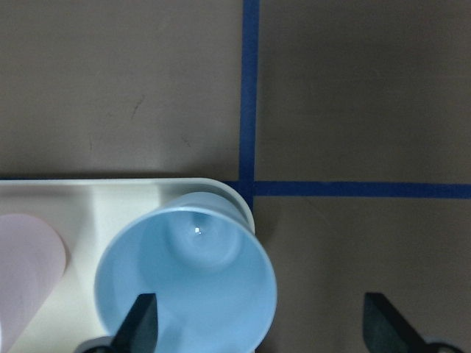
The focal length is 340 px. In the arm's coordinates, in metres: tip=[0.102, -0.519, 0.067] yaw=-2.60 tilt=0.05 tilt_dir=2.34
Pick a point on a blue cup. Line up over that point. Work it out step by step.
Blue cup: pixel (193, 253)
Where the gripper would land: (263, 299)
Error right in the image ≈ -0.040 m
Error up in the image ≈ 0.000 m
Image right, in the arm's axes = (cos(yaw), sin(yaw)) = (cos(-2.60), sin(-2.60)) = (-0.857, -0.516)
Image up, in the arm's axes = (-sin(yaw), cos(yaw)) = (0.516, -0.857)
Move = error right × image right + error up × image up = -0.040 × (-0.857, -0.516) + 0.000 × (0.516, -0.857) = (0.034, 0.021) m
Target = tip + move = (0.102, -0.519) + (0.034, 0.021) = (0.136, -0.498) m
Length of the move = √(0.034² + 0.021²) = 0.040 m
Already lined up (within 0.02 m)? 0.040 ≥ 0.02, so no
